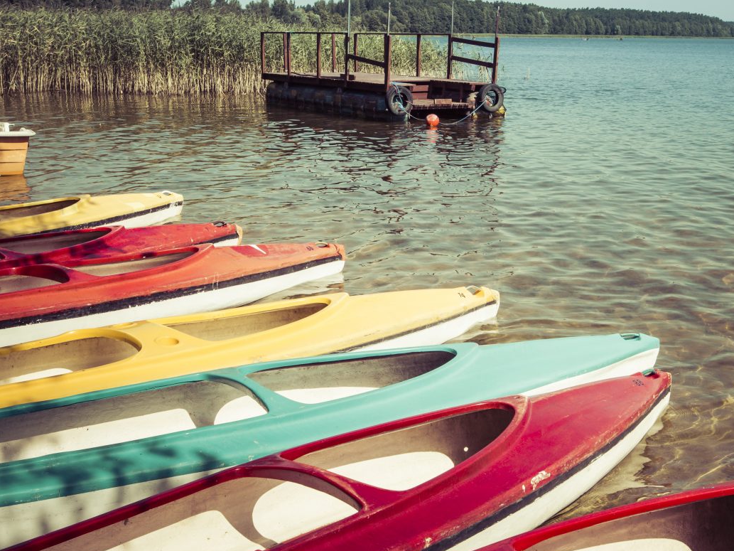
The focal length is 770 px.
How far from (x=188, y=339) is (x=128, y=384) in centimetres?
62

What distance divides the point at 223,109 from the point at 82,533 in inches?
822

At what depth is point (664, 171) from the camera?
1346cm

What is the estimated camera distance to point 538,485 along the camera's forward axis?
3.18m

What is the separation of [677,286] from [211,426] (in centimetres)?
531

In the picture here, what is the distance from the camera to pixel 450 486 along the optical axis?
2987mm

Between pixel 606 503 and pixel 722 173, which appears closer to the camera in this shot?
pixel 606 503

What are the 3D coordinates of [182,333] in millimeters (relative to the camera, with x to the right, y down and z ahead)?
(-1100, 348, 4704)

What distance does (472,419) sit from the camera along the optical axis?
3540 millimetres

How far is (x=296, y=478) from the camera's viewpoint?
9.54 ft

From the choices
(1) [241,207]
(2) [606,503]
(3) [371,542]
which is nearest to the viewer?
(3) [371,542]

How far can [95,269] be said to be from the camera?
6153 mm

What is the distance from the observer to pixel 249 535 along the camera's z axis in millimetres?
3243

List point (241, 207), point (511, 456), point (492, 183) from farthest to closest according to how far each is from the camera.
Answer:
1. point (492, 183)
2. point (241, 207)
3. point (511, 456)

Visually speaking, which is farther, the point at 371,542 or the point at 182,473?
the point at 182,473

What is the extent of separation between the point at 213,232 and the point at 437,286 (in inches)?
85.3

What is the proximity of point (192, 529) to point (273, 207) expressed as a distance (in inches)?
303

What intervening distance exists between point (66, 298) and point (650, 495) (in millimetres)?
3980

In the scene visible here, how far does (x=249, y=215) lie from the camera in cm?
1013

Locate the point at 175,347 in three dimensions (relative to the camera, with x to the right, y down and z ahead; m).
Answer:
(-1.08, 0.41, 4.44)

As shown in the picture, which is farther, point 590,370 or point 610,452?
point 590,370

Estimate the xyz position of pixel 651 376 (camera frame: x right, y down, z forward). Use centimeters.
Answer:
(163, 58, 432)

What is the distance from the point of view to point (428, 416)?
3.43 m
